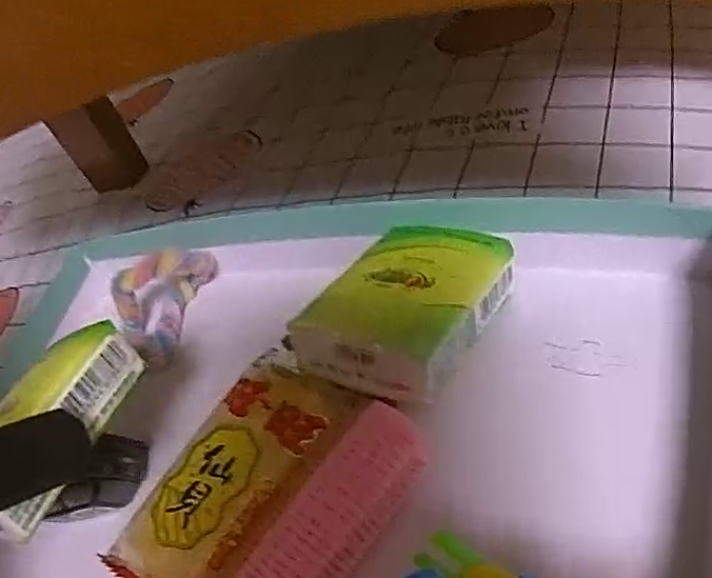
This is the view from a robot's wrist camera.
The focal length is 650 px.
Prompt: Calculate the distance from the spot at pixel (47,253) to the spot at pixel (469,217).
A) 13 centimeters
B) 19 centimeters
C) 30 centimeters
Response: C

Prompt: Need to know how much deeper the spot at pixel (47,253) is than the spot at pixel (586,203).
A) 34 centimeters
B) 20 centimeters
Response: B

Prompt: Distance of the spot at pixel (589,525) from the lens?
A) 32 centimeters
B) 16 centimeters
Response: B

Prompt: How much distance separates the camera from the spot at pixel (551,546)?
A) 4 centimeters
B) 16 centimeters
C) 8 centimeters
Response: B

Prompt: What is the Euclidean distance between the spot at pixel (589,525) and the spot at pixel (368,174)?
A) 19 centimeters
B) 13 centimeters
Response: A

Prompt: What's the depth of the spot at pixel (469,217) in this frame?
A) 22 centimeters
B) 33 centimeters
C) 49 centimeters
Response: A

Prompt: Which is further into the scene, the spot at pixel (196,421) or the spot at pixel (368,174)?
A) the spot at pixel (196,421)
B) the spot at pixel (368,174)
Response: B

